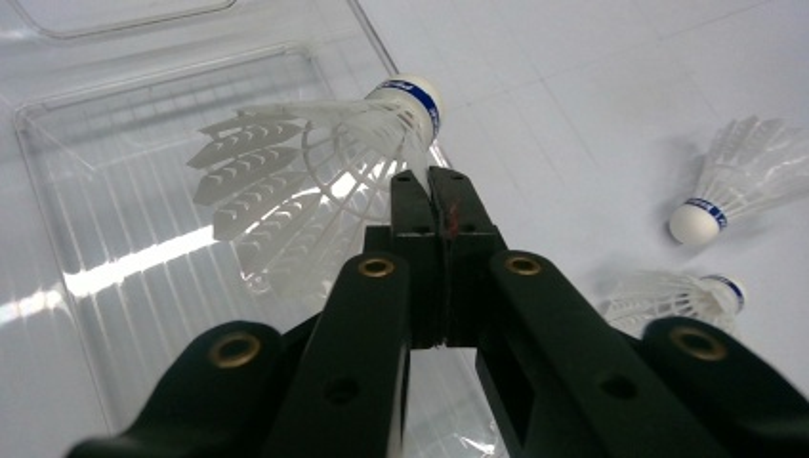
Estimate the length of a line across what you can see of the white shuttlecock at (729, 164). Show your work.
Physical size ~ 5.4 cm
Edge pixels: (716, 135), (753, 213)
Size in the image = sqrt((753 - 716)**2 + (213 - 135)**2) = 86 px
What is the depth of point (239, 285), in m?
0.198
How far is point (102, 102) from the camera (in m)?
0.214
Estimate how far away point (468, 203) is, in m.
0.102
